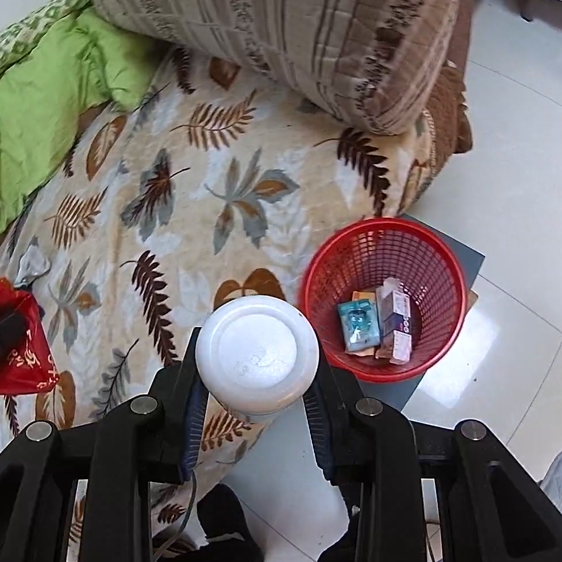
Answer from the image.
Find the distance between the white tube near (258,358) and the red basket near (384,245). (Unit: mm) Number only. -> 444
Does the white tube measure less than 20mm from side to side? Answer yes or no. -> No
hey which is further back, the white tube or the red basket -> red basket
